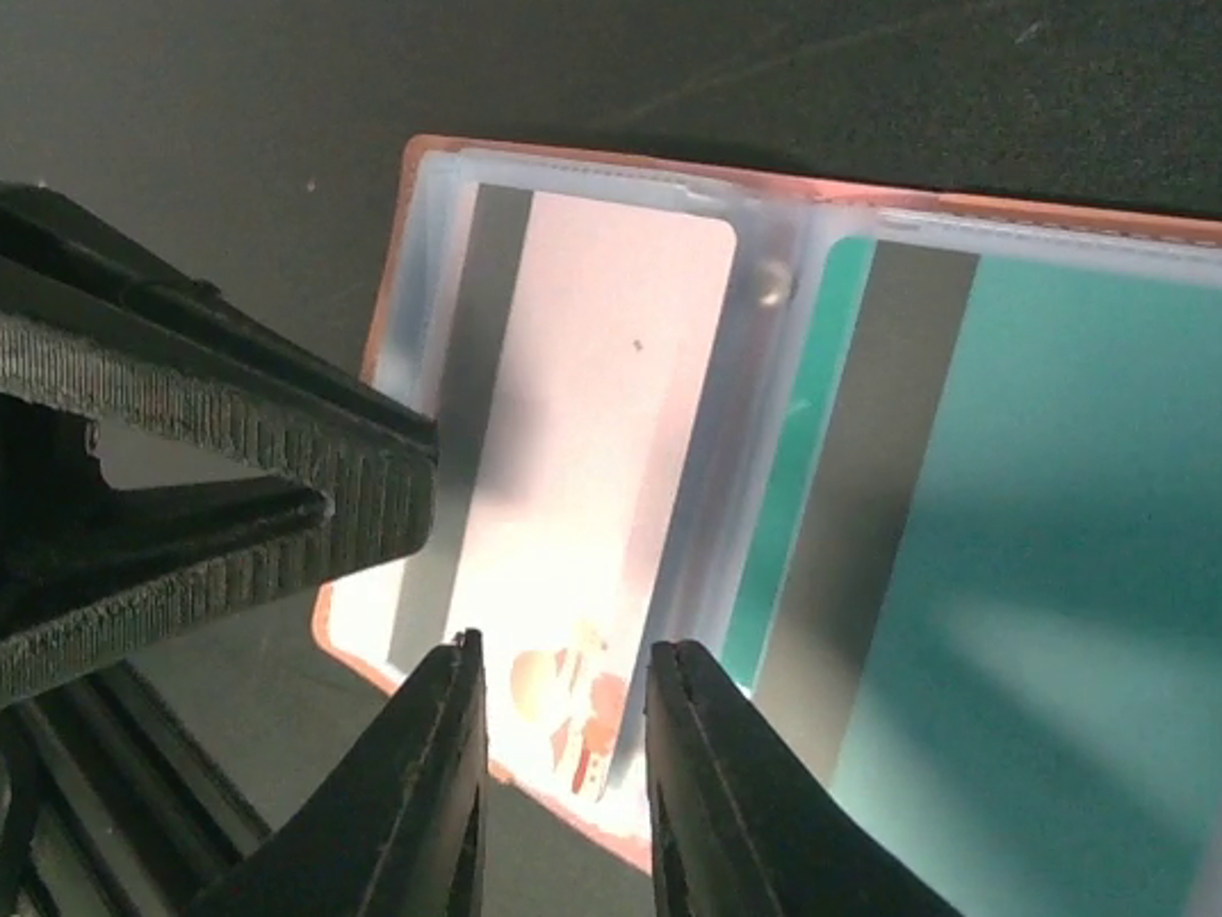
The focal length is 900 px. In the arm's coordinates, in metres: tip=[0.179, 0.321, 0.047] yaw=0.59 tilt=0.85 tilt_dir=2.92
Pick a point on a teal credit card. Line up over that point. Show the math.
Teal credit card: pixel (1008, 603)
Going straight down, the gripper lands at: (715, 646)
Error right in the picture ≈ 0.037 m
Error up in the picture ≈ 0.009 m
Picture right, in the arm's axes = (cos(yaw), sin(yaw)) = (cos(0.59), sin(0.59)) = (0.831, 0.556)
Picture up, in the arm's axes = (-sin(yaw), cos(yaw)) = (-0.556, 0.831)
Move = error right * picture right + error up * picture up = 0.037 * (0.831, 0.556) + 0.009 * (-0.556, 0.831) = (0.026, 0.028) m
New position = tip + move = (0.179, 0.321) + (0.026, 0.028) = (0.205, 0.349) m
Distance to move = sqrt(0.026^2 + 0.028^2) = 0.038 m
Lined up to begin with (within 0.02 m)? 0.038 >= 0.02, so no
